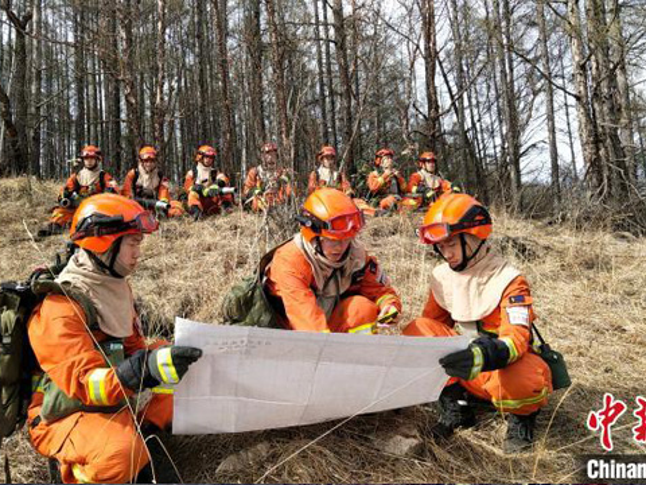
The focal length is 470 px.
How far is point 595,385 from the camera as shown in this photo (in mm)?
3059

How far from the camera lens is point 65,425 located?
188cm

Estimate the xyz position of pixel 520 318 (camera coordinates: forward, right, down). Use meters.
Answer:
(2.35, 0.97, 0.38)

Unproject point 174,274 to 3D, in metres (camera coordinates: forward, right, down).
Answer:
(5.24, -1.66, 0.35)

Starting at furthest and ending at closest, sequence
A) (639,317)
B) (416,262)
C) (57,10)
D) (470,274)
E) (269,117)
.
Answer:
(57,10)
(269,117)
(416,262)
(639,317)
(470,274)

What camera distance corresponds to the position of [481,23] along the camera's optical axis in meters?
8.39

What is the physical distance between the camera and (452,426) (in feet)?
8.16

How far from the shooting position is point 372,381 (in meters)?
1.94

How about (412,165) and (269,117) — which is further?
(412,165)

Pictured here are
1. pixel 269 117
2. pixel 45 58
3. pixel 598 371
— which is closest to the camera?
pixel 598 371

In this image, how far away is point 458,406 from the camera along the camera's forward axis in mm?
2542

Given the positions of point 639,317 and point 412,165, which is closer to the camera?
point 639,317

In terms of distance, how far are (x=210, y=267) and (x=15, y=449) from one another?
3114 millimetres

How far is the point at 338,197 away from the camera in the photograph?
8.54 ft

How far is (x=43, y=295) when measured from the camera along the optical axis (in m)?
1.96

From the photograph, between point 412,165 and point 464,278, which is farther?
point 412,165

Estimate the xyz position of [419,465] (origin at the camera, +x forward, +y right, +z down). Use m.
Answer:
(2.13, 0.43, 1.00)

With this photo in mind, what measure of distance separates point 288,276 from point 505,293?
3.73 ft

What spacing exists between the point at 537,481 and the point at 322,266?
4.78 feet

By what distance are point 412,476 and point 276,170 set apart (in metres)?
3.38

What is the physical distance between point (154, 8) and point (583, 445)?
40.9ft

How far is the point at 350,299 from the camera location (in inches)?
108

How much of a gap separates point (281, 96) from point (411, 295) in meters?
2.28
